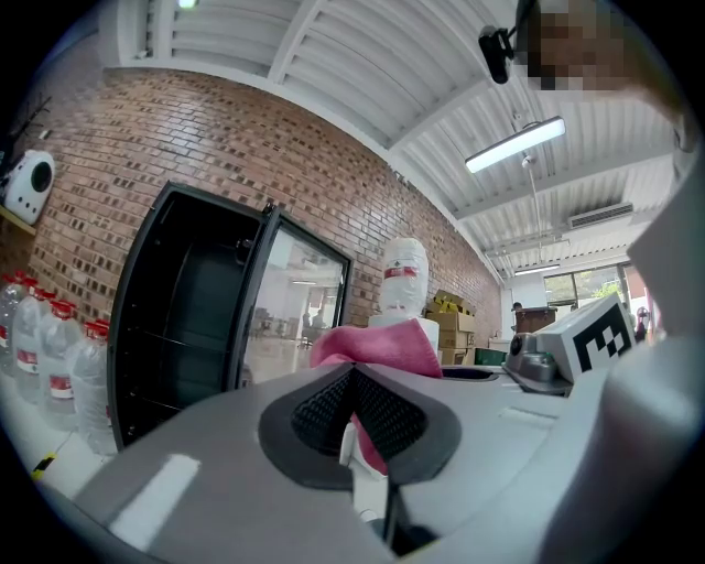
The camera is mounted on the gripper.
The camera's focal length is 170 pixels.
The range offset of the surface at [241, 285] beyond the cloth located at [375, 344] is 25.6 cm.
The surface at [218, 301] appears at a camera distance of 60.2 cm.
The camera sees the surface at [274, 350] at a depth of 43.7 cm.
